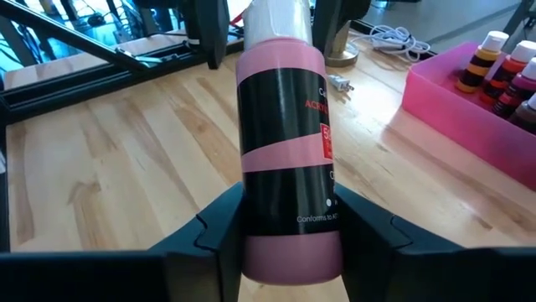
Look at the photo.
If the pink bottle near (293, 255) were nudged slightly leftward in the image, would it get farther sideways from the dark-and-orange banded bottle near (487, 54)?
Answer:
Yes
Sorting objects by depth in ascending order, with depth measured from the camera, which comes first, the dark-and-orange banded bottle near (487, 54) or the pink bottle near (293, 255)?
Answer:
The pink bottle
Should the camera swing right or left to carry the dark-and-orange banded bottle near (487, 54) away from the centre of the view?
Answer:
Left
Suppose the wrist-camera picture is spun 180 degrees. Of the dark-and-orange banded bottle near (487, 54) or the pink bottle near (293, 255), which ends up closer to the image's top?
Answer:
The pink bottle
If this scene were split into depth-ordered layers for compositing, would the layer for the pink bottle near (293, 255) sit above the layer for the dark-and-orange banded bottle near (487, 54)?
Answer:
Yes
